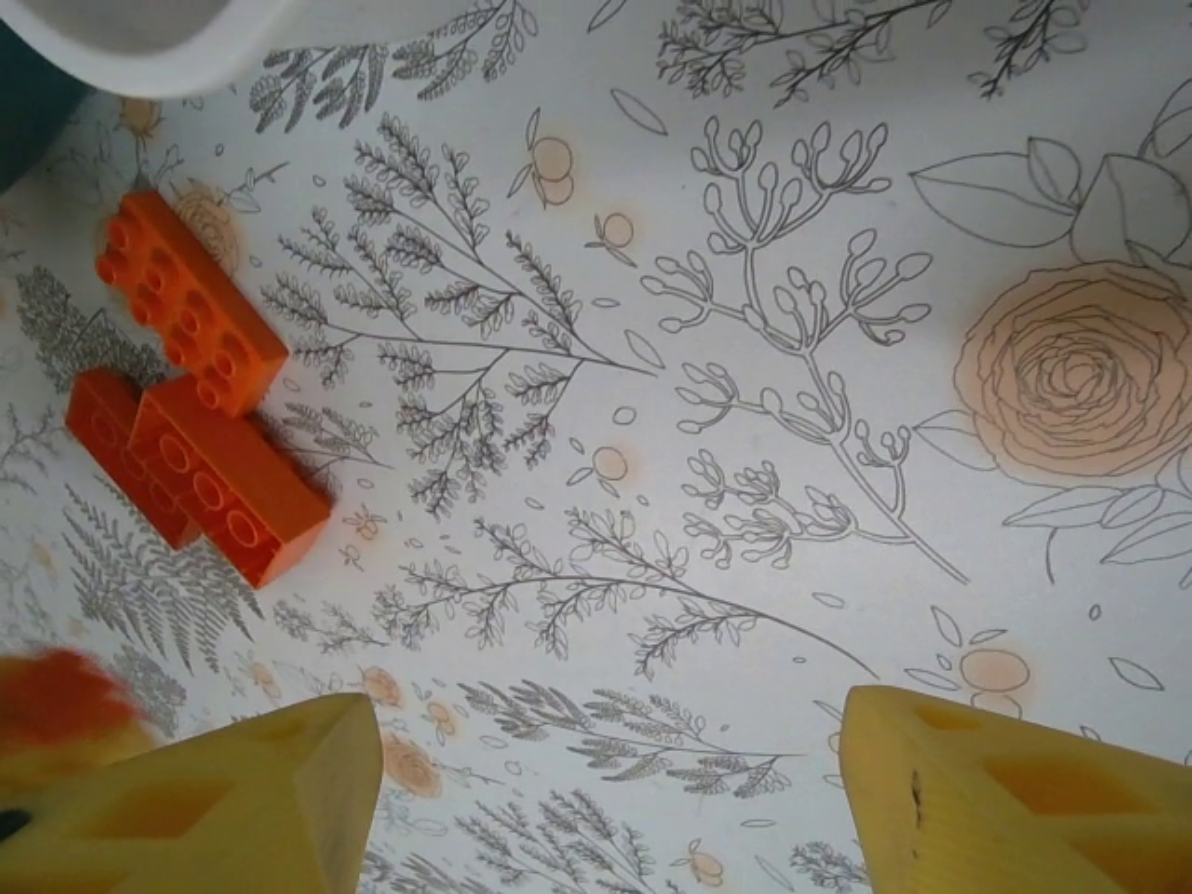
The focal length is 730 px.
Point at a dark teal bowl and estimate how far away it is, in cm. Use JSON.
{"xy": [40, 94], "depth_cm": 18.7}
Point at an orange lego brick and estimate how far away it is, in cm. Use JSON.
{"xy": [179, 293], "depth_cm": 21.1}
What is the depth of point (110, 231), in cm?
21.0
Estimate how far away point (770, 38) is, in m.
0.124
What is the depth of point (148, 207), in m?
0.207
